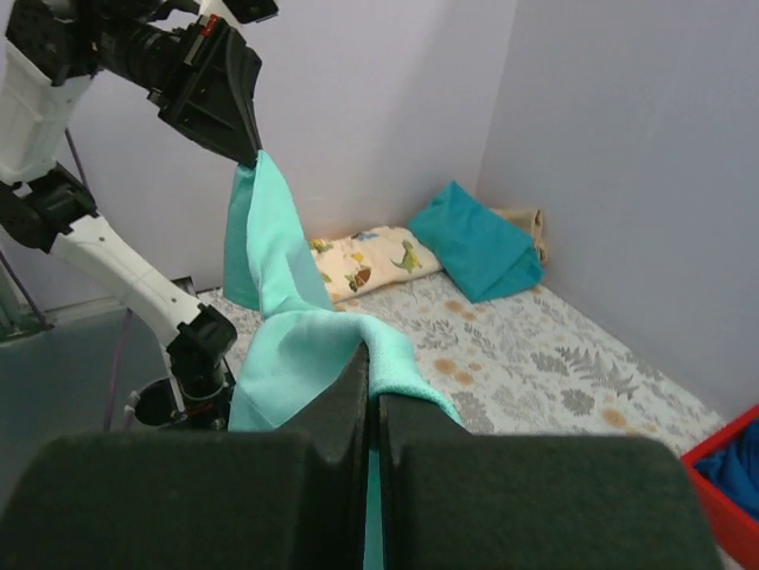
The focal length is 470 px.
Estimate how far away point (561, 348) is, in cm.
89.0
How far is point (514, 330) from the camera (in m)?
0.920
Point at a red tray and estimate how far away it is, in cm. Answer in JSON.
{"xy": [737, 531], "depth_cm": 56.3}
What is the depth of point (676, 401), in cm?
80.2
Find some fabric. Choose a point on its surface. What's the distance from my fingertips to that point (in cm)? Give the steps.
Where the fingertips would meet: at (375, 350), depth ≈ 14.9 cm
Fabric: at (486, 254), depth ≈ 101.1 cm
Ahead = object depth - fingertip depth = 101.1 - 14.9 = 86.2 cm
Right of the fingertips ≈ 23.3 cm
Down from the fingertips ≈ -9.6 cm
Distance = √(ahead² + right² + down²) = √(86.2² + 23.3² + (-9.6)²) = 89.8 cm
